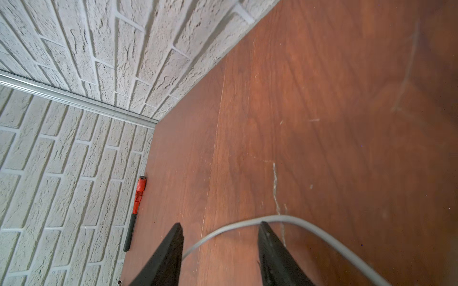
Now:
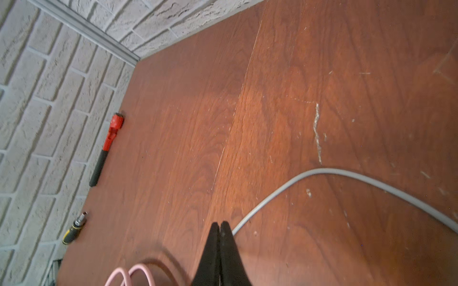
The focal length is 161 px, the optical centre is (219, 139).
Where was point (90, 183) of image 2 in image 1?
[124, 248]
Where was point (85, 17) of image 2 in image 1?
[113, 104]
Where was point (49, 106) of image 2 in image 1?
[92, 181]
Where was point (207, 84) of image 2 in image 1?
[193, 143]
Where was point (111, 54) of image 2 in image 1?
[136, 125]
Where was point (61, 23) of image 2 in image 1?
[97, 115]
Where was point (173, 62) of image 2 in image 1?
[173, 123]
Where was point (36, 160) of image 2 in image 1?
[84, 231]
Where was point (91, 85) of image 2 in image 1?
[122, 155]
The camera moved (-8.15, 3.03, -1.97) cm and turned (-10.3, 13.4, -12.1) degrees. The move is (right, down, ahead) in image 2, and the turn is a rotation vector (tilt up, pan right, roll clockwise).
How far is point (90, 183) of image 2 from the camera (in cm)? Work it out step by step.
In image 1: (124, 248)
Lens distortion: small, but non-square pixels can throw off triangulation
Estimated depth: about 49.1 cm
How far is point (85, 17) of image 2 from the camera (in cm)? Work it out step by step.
In image 1: (113, 104)
Lens distortion: small, but non-square pixels can throw off triangulation
Estimated depth: about 50.6 cm
